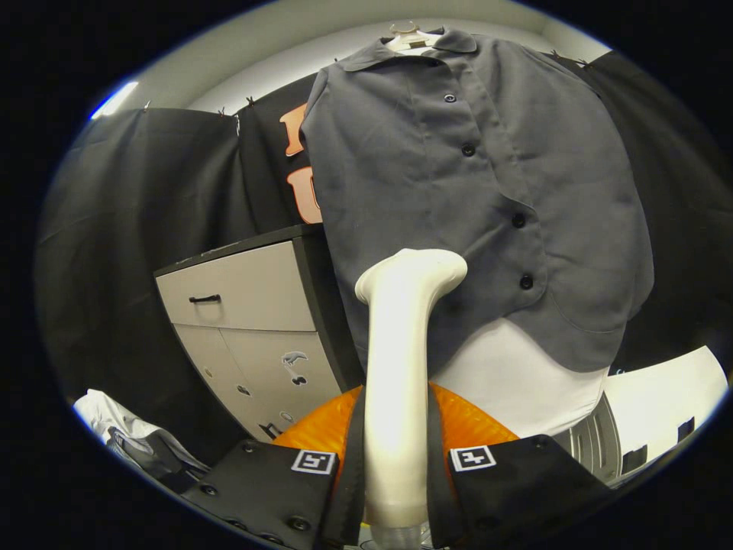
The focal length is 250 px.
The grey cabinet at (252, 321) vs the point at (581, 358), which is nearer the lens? The point at (581, 358) is closer to the camera.
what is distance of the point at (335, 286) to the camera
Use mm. Estimated at 379 millimetres.
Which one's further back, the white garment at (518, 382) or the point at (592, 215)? The white garment at (518, 382) is the more distant one.
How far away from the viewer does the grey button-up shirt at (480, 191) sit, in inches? It's about 9.1 inches away.
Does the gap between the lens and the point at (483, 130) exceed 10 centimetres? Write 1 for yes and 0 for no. 1
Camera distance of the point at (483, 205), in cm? 23.3 centimetres from the camera.
